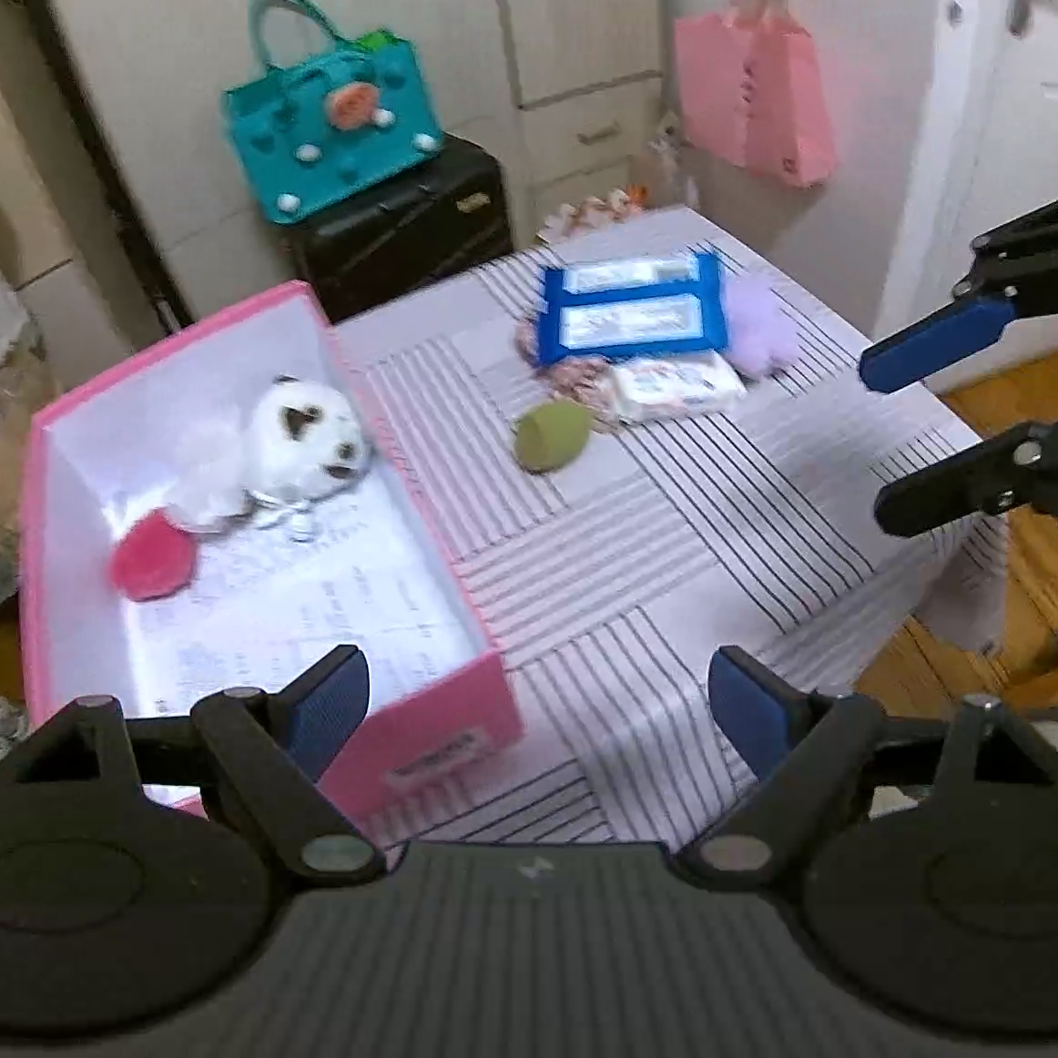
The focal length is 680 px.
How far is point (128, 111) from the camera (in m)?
0.78
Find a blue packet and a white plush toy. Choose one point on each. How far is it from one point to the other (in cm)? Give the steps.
Blue packet: pixel (627, 308), depth ≈ 44.0 cm
White plush toy: pixel (304, 435), depth ≈ 37.2 cm
Gap across the image ≈ 21.4 cm
Depth gap = 44.0 - 37.2 = 6.8 cm
Total distance = √(gap across the image² + depth gap²) = √(21.4² + 6.8²) = 22.5 cm
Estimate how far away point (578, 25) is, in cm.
105.2
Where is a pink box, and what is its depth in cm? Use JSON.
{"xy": [102, 447], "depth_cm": 39.4}
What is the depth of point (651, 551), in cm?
38.3
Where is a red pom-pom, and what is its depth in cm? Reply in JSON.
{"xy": [152, 563], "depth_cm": 37.0}
